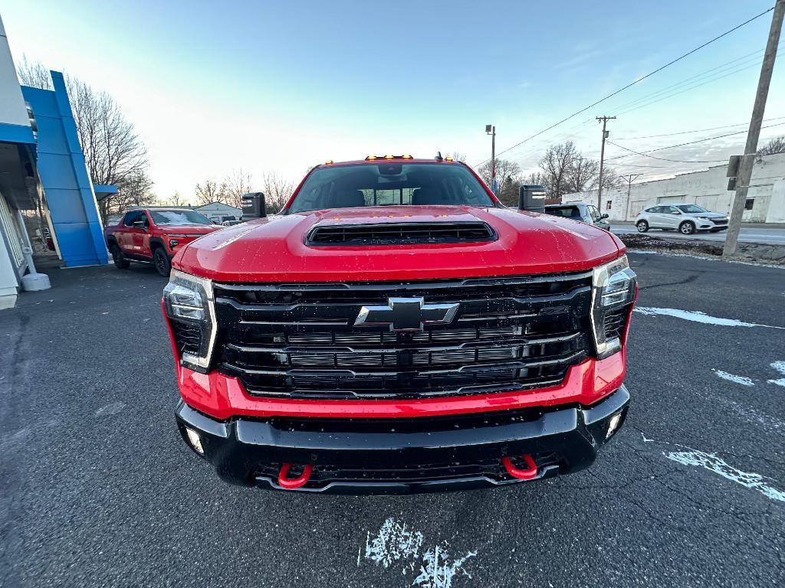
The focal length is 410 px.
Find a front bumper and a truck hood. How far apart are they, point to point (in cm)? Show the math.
Front bumper: at (405, 448), depth ≈ 171.0 cm
Truck hood: at (395, 262), depth ≈ 167.3 cm
Offset across the image ≈ 77.4 cm
Depth offset = 171.0 - 167.3 = 3.7 cm
Distance = √(offset across the image² + depth offset²) = √(77.4² + 3.7²) = 77.5 cm
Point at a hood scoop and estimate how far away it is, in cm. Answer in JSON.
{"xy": [399, 234], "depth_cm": 191.7}
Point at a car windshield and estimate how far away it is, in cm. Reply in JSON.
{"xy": [389, 186], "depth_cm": 346.4}
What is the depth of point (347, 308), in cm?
168.6
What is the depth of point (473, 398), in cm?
179.5
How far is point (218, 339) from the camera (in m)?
1.79
